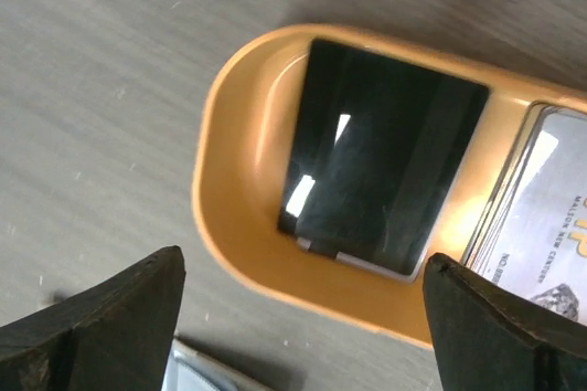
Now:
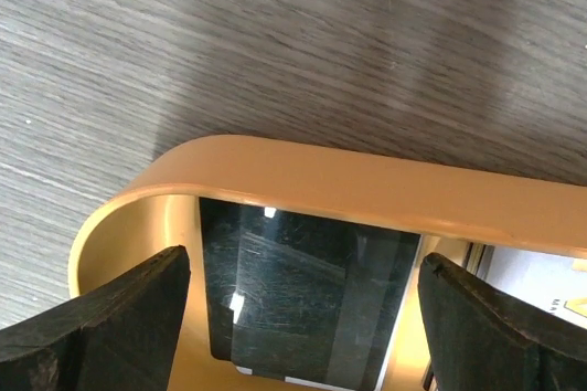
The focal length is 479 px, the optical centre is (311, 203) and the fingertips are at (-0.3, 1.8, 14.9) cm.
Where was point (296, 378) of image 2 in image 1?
[347, 254]
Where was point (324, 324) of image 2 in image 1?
[382, 202]
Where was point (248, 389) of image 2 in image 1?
[305, 258]
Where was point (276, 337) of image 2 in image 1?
[338, 211]
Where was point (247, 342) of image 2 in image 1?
[313, 214]
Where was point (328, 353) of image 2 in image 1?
[379, 231]
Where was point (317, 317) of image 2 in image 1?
[377, 195]
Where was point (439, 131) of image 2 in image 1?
[502, 49]
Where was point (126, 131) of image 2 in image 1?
[254, 21]
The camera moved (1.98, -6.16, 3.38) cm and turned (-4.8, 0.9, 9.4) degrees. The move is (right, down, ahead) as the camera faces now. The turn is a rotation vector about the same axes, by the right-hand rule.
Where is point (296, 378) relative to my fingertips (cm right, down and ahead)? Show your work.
Match in image 1: (347, 254)
Lens distortion: small
Corrected for the turn = (347, 254) rotated by (4.8, -0.9, -9.4) degrees = (344, 208)
Shift in y = 208 - 378 = -170 px
Pixels from centre = 208 - 203 = 5 px
Depth = (focal length * move down - pixels from centre * move ahead) / shift = (479 * (-6.16) - 5 * 3.38) / (-170) = (-2950.64 - 16.9) / (-170) = -2967.54 / (-170) = 17.5 cm
Right of the camera = (x - centre x) * depth / focal length = (296 - 311) * 17.5 / 479 = -0.5 cm
Down from the camera = (y - centre y) * depth / focal length = (378 - 203) * 17.5 / 479 = 6.4 cm
From the fingertips = (right, down, depth) - fingertips = (-0.5, 6.4, 17.5) - (-0.3, 1.8, 14.9) = (-0.2, 4.6, 2.6) cm
Between the fingers? no
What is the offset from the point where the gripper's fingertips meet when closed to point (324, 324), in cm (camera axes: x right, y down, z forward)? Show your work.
Match in image 1: (382, 202)
Lens distortion: small
Corrected for the turn = (382, 202) rotated by (4.8, -0.9, -9.4) degrees = (370, 151)
Shift in y = 151 - 324 = -173 px
Pixels from centre = 151 - 203 = -52 px
Depth = (focal length * move down - pixels from centre * move ahead) / shift = (479 * (-6.16) - (-52) * 3.38) / (-173) = (-2950.64 - (-175.76)) / (-173) = -2774.88 / (-173) = 16.0 cm
Right of the camera = (x - centre x) * depth / focal length = (324 - 311) * 16.0 / 479 = 0.4 cm
Down from the camera = (y - centre y) * depth / focal length = (324 - 203) * 16.0 / 479 = 4.0 cm
From the fingertips = (right, down, depth) - fingertips = (0.4, 4.0, 16.0) - (-0.3, 1.8, 14.9) = (0.7, 2.2, 1.1) cm
Between the fingers? no
